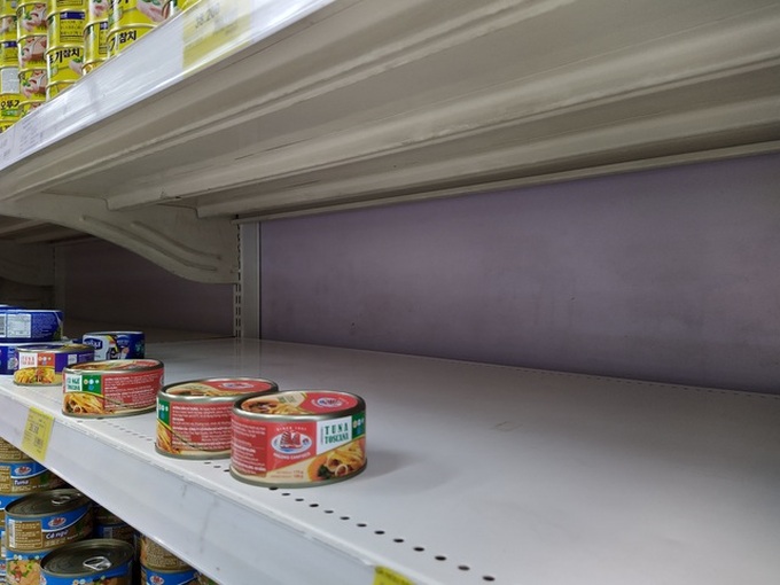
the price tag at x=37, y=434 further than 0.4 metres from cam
yes
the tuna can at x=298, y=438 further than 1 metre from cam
no
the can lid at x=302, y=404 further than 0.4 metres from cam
yes
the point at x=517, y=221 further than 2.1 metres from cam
no
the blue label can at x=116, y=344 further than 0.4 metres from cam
yes
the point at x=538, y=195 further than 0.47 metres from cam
yes
